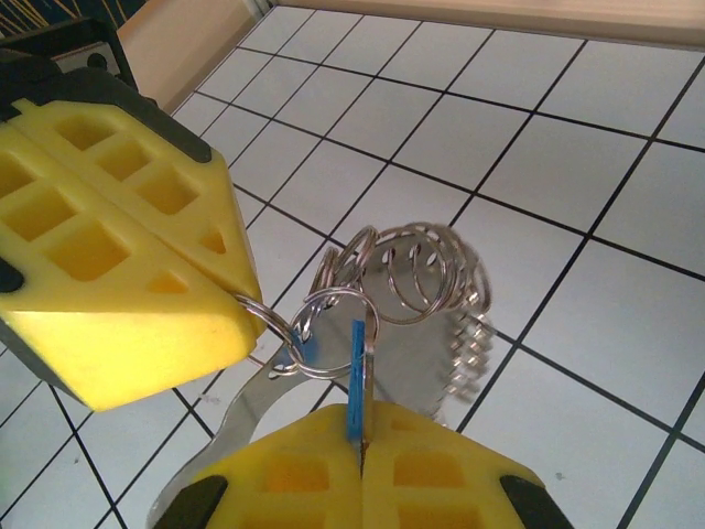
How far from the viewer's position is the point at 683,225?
30.2 centimetres

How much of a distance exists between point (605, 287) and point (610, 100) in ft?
0.589

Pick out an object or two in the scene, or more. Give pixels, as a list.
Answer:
- keyring (375, 319)
- key (355, 369)

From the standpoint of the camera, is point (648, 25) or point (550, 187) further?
point (648, 25)

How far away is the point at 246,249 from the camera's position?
0.086 meters

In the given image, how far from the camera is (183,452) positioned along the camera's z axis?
368 millimetres

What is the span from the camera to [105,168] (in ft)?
0.286

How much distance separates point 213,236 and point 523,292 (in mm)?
285

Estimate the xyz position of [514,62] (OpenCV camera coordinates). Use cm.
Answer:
(16.5, -21.0, 43.8)

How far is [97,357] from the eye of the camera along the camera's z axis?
76 mm

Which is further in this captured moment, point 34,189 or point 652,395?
point 652,395

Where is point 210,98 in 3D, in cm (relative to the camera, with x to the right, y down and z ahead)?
(-20.9, -25.2, 64.2)

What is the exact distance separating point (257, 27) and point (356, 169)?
40.7 centimetres

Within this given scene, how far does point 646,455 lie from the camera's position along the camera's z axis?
24.9 centimetres

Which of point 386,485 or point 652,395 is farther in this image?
point 652,395

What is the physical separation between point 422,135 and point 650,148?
0.197m

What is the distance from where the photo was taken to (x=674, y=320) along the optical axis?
0.276 meters

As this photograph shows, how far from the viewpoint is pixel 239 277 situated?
0.266 feet
